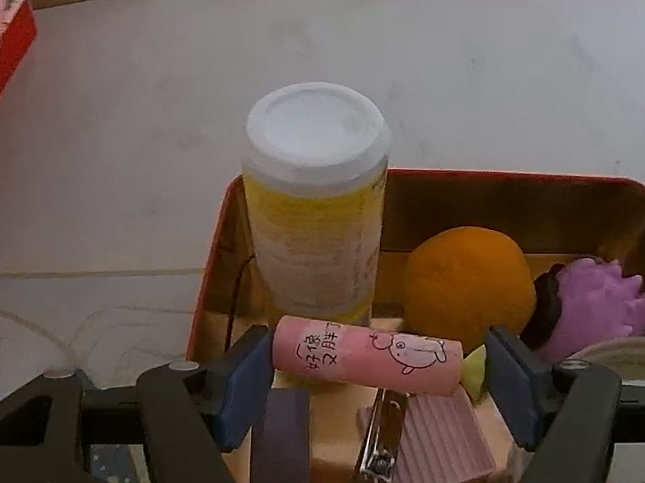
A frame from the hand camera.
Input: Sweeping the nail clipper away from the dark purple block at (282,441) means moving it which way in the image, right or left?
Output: Right
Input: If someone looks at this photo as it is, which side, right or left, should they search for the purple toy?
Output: Right
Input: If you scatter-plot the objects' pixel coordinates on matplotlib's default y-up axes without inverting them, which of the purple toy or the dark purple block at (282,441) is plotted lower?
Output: The purple toy
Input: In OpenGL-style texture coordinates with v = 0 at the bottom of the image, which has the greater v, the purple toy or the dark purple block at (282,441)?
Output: The purple toy
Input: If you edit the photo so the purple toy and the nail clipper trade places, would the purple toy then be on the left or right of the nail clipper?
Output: Left
